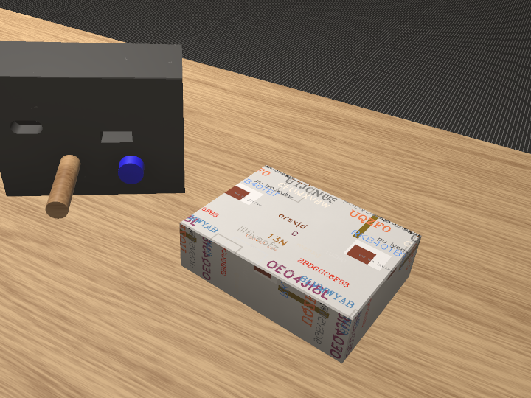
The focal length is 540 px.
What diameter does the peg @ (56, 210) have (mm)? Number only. 13
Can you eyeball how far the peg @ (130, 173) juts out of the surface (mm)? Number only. 10
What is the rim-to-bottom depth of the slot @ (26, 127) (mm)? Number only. 11
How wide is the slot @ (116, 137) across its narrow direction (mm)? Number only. 8
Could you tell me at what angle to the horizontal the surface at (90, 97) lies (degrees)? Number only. 90
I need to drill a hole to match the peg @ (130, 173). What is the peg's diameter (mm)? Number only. 16
